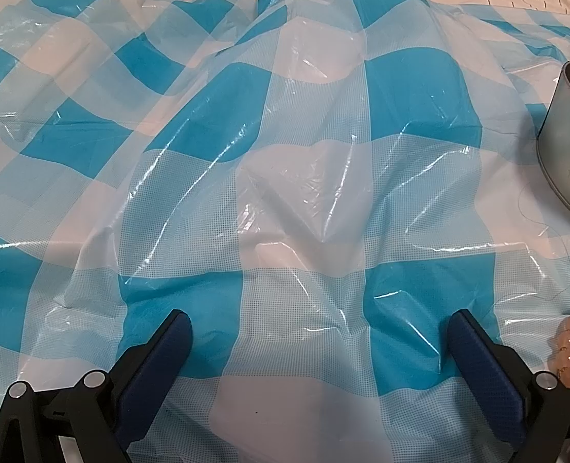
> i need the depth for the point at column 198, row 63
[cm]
About 24.8 cm from the camera.
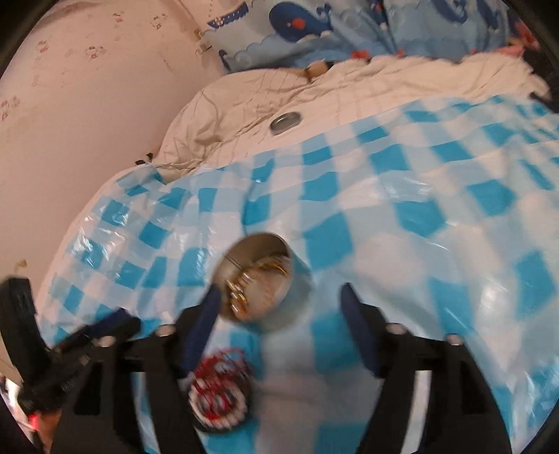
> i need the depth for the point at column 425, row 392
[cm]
About 9.7 cm from the camera.
